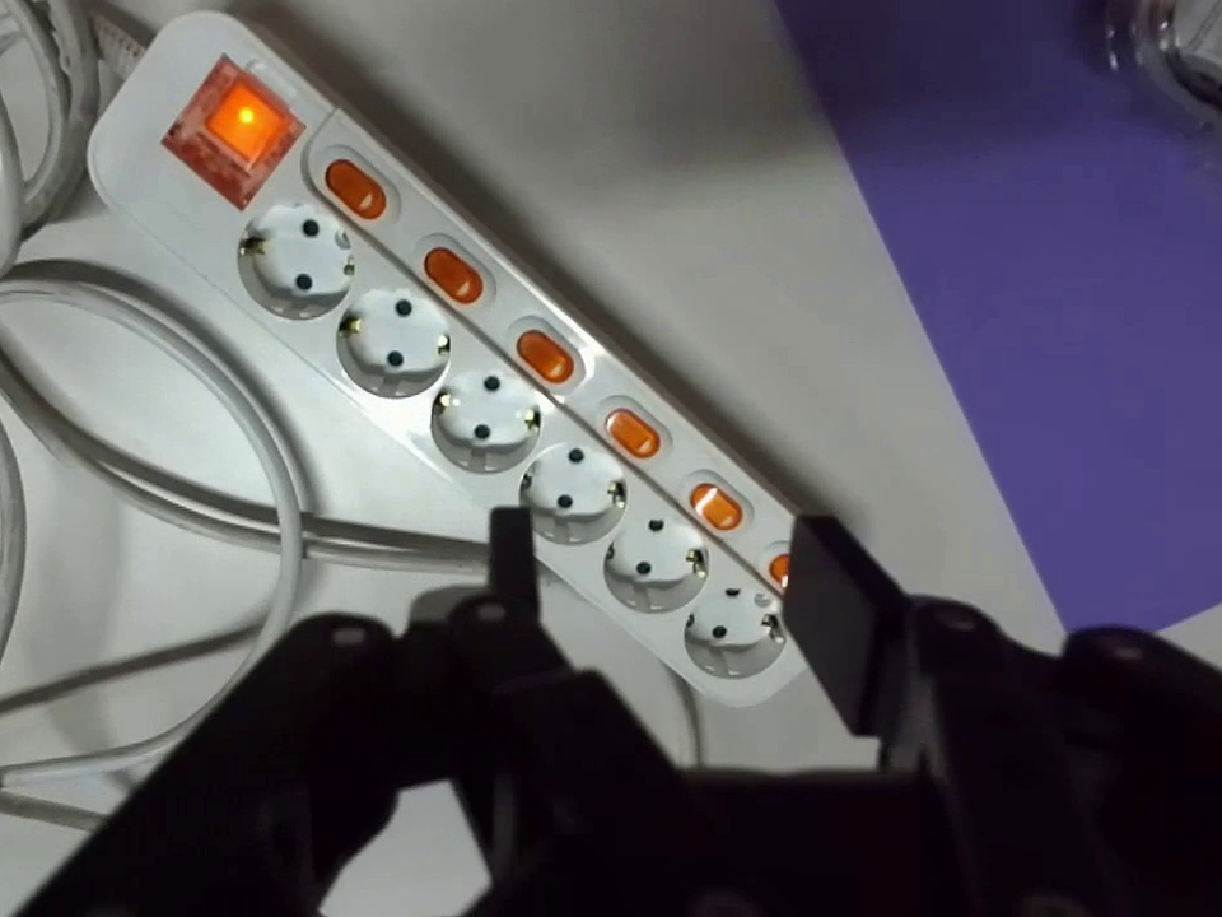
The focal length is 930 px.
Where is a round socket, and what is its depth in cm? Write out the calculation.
Pixel: (574, 488)
Edges: (521, 494), (626, 494)
Span in the image = 626 - 521 = 105 px
Actual span ≈ 3.9 cm
Distance from the camera = focal length * actual span / span in the image = 930 * 3.9 / 105 = 34.5 cm
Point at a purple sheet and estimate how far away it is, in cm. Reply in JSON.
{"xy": [1100, 263], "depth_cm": 34.1}
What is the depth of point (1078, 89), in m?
0.32
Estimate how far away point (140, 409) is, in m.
0.37
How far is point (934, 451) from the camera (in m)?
0.37
